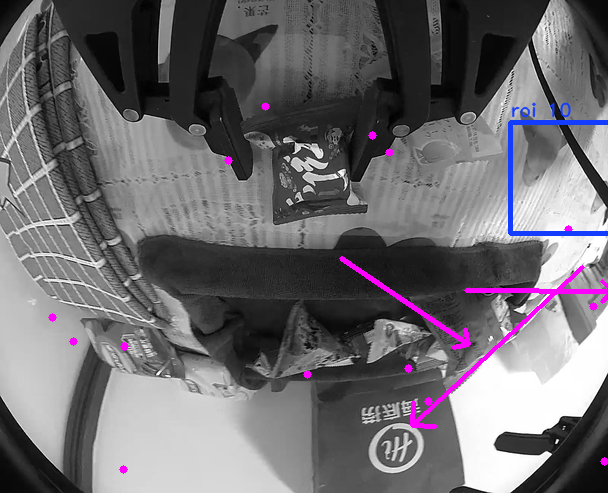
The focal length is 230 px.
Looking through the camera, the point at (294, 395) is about 37.9cm away.
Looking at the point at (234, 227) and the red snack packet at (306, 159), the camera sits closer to the red snack packet at (306, 159).
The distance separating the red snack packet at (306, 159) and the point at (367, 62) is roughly 5.9cm.
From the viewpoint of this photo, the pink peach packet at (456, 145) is 9.2cm away.
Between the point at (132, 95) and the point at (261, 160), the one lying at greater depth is the point at (261, 160).
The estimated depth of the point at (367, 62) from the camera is 8.6cm.
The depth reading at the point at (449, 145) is 9.4cm.
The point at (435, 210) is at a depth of 14.0cm.
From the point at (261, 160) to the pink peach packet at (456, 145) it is 10.5cm.
